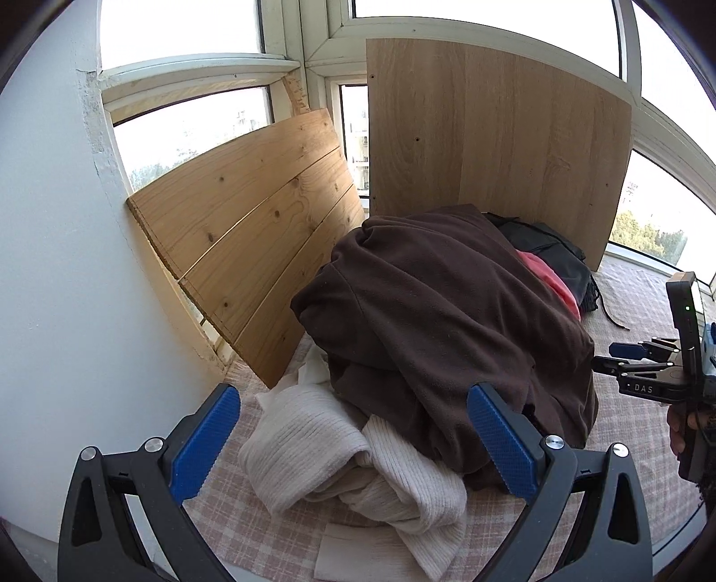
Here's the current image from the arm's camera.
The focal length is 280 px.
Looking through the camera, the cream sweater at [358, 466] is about 0.204 meters away.
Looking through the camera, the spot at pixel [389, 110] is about 0.408 meters away.
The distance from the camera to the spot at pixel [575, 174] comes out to 0.367 meters.
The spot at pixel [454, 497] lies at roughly 0.167 meters from the camera.
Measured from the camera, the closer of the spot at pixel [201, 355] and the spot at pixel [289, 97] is the spot at pixel [201, 355].
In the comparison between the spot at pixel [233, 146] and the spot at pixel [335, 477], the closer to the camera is the spot at pixel [335, 477].
